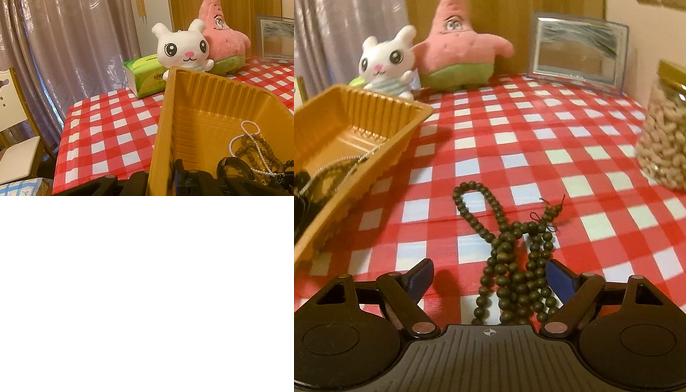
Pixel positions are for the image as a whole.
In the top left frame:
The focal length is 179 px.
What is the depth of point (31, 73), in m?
1.015
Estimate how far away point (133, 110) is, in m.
0.414
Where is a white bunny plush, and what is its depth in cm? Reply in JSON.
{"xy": [183, 44], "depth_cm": 36.4}
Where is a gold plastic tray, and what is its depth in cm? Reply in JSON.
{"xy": [224, 93], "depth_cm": 29.5}
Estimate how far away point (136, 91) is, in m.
0.444
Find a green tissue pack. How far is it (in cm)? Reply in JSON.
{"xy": [145, 73], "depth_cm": 42.2}
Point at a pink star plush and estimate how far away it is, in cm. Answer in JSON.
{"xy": [221, 30], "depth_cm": 43.6}
